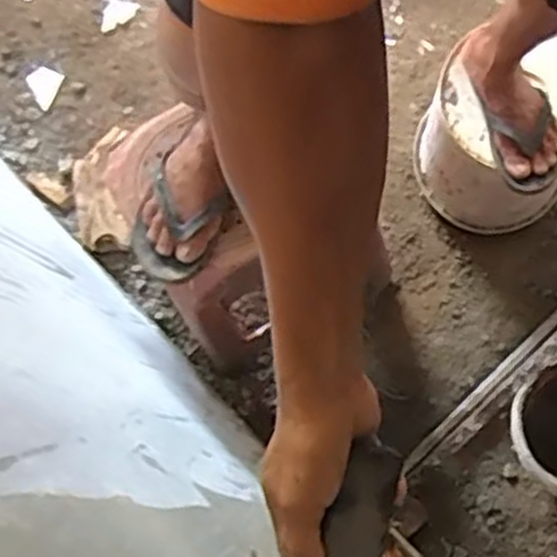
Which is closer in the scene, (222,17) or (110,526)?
(222,17)

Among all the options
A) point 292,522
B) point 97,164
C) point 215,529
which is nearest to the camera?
point 292,522

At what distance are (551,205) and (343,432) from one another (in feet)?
3.942

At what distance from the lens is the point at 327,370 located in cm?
48.5

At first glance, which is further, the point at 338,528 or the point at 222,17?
the point at 338,528

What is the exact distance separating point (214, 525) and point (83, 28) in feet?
4.383

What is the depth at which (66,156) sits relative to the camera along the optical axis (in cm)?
171.8

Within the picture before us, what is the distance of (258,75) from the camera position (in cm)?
40.4

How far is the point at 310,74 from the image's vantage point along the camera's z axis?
404mm

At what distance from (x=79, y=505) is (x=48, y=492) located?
1.13 inches

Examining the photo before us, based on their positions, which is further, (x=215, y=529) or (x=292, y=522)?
(x=215, y=529)

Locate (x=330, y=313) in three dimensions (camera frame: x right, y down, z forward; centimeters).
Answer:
(3.1, 2.0, 46.6)

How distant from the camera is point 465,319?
61.68 inches

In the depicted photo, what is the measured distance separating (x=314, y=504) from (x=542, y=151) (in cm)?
89.9

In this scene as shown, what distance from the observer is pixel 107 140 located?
1.714 metres

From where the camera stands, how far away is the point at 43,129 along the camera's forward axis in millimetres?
1753

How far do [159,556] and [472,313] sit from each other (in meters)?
1.135

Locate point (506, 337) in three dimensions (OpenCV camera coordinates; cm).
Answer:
(45.4, 11.7, 155.1)

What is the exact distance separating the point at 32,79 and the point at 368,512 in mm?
1463

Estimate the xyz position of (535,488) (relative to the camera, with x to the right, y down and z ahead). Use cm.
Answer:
(49.9, 40.7, 149.9)

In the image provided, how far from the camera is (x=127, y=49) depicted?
1751mm

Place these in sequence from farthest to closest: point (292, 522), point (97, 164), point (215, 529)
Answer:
1. point (97, 164)
2. point (215, 529)
3. point (292, 522)

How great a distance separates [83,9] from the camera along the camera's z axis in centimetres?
177.1
